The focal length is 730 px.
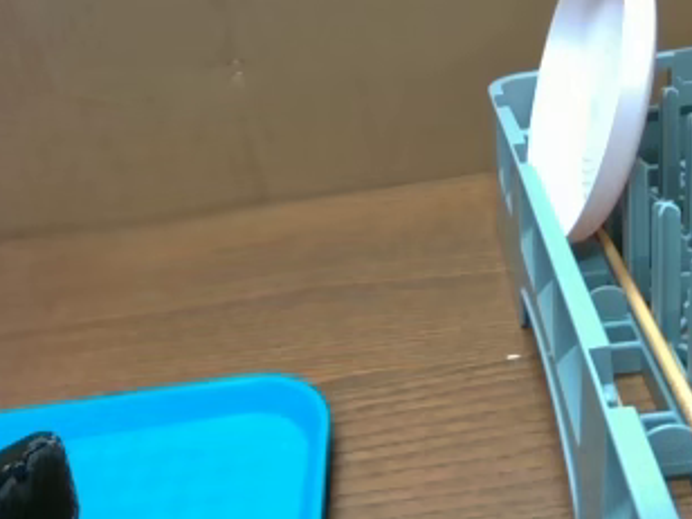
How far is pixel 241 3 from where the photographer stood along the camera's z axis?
0.569 m

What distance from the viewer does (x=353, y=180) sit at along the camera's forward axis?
25.16 inches

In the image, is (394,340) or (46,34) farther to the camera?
(46,34)

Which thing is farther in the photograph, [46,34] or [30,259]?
[30,259]

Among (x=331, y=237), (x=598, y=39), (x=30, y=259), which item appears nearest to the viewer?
(x=598, y=39)

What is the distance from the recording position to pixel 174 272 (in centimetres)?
57.6

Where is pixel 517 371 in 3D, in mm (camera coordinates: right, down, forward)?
(93, 60, 390)

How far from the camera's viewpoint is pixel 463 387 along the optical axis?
38.9cm

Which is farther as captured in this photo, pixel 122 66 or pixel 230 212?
pixel 230 212

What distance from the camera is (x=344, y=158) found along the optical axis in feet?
2.062

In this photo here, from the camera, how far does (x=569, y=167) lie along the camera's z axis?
17.39 inches

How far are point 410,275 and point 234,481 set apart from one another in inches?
7.66

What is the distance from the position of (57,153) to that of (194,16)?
0.177 meters

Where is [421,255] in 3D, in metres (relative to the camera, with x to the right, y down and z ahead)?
(0.055, -0.004, 0.522)

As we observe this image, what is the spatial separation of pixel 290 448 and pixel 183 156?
1.124 feet

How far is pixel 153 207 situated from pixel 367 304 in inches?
10.71

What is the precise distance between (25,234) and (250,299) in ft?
0.953

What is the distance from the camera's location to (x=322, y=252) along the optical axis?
553 millimetres

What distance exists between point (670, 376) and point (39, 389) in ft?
1.202

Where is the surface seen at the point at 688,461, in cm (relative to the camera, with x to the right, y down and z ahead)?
(13.6, 8.0, 28.3)

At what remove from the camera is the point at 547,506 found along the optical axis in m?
0.310

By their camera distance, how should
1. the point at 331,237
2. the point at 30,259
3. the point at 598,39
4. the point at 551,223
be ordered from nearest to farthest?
the point at 551,223 → the point at 598,39 → the point at 331,237 → the point at 30,259

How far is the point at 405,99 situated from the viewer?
0.598 metres
